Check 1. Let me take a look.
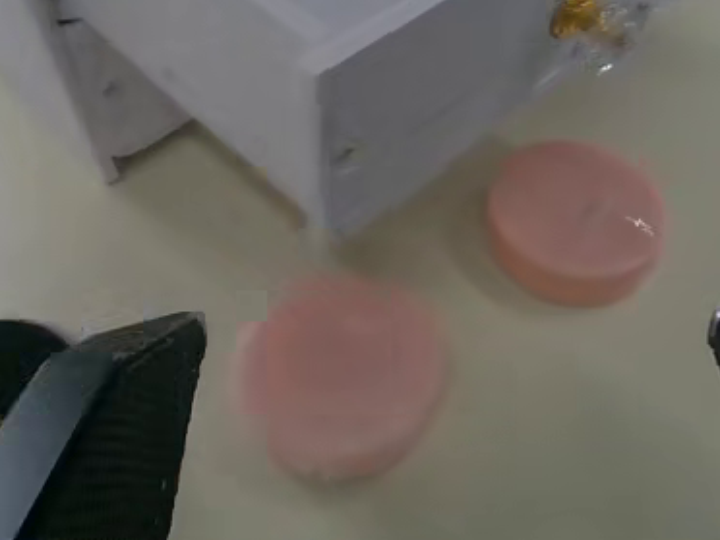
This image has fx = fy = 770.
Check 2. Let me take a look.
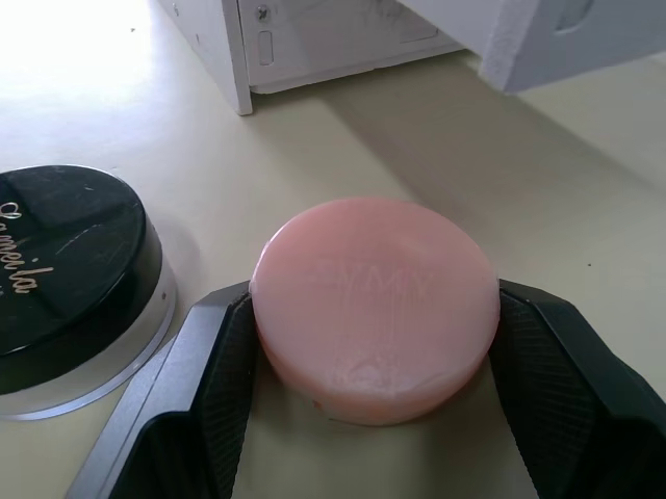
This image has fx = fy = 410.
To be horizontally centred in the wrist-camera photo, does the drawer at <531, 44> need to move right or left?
left
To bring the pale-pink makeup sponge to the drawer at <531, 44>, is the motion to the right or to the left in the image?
right
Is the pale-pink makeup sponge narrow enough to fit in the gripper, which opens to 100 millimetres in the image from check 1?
yes
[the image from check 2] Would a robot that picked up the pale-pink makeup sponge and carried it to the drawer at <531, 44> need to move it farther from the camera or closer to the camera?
closer
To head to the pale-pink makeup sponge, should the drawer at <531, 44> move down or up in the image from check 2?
down
